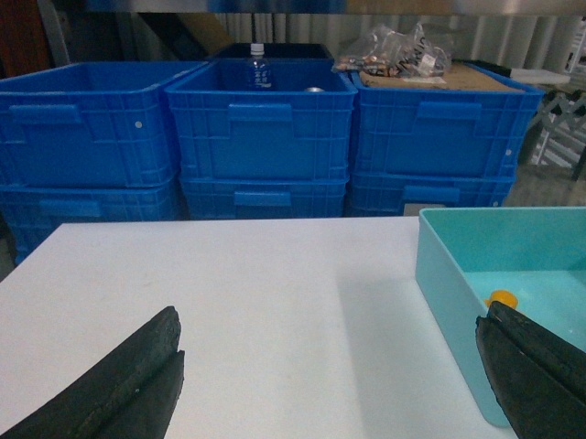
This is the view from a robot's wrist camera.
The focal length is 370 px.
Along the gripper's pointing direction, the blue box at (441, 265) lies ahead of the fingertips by 25 cm.
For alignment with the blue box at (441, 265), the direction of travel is right.
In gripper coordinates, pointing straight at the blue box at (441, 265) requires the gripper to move down.
